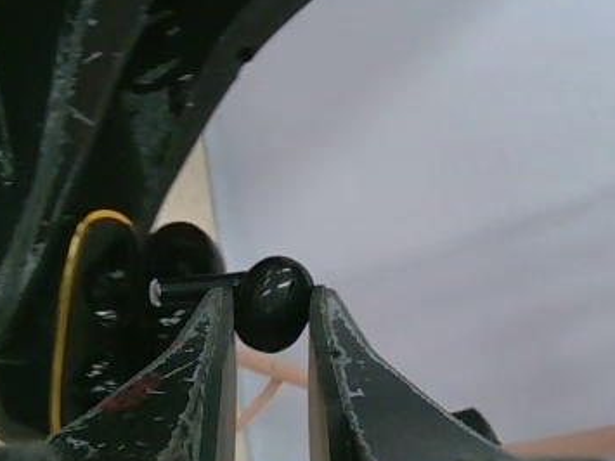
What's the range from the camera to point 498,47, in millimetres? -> Approx. 715mm
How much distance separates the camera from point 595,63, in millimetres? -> Approx. 672mm
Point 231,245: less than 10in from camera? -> Nope
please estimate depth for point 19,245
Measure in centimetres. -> Approx. 15.0cm
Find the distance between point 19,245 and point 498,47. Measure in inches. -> Approx. 25.2in
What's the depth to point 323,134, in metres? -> Approx. 0.784m
